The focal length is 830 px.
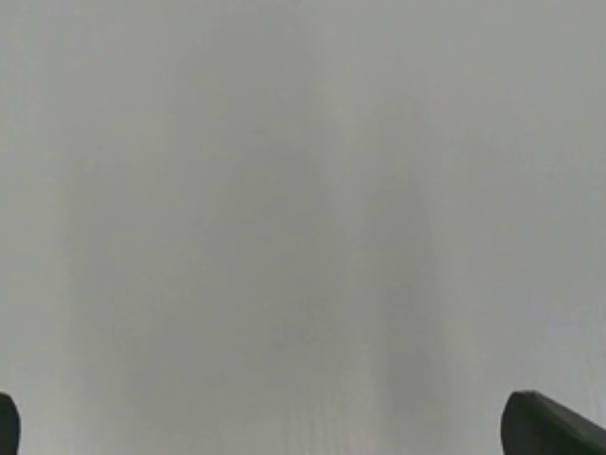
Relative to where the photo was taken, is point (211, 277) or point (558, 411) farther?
point (211, 277)

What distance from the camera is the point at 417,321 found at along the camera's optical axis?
0.341m

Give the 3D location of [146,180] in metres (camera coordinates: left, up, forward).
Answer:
(0.072, 0.021, 0.380)

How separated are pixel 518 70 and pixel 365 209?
0.281ft

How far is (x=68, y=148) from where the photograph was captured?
39.2 cm

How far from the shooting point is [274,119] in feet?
1.220

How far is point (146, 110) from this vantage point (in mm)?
387

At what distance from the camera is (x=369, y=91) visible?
0.365 metres

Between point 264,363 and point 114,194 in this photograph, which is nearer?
point 264,363

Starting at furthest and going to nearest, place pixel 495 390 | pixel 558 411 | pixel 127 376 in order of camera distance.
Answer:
pixel 127 376 → pixel 495 390 → pixel 558 411

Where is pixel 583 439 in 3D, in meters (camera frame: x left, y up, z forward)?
(-0.040, -0.030, 0.117)

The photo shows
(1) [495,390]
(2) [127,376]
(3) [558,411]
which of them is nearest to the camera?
(3) [558,411]

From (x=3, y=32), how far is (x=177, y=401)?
0.671 ft

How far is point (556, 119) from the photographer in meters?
0.345

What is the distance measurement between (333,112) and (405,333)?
101mm

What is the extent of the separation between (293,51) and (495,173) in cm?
10.5

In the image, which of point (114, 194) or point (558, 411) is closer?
point (558, 411)

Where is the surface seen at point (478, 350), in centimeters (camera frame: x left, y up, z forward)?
(-7.1, -5.0, 33.3)

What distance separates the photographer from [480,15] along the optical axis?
36.0 centimetres

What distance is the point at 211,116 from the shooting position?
37.9cm

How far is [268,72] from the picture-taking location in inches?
14.82

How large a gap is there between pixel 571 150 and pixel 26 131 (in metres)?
0.250

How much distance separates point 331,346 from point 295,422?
35 millimetres
